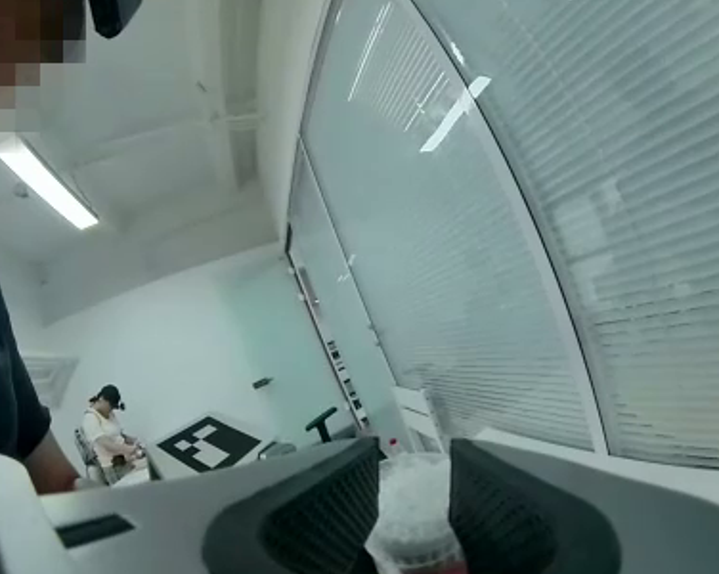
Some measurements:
Estimate the true distance between the surface at 675,435 and the surface at 343,322. In cm, please. Leave out the unit. Answer: 164
Estimate the true distance between the surface at 312,339 and the surface at 167,251. In cm, please. Leave out the unit. Answer: 174
Estimate the true distance between the surface at 272,41 and the surface at 398,104. In cm, please. Leave out the unit. Answer: 143
Which of the surface at 343,322 and the surface at 675,435 is at the front, depth-wise? Answer: surface at 675,435
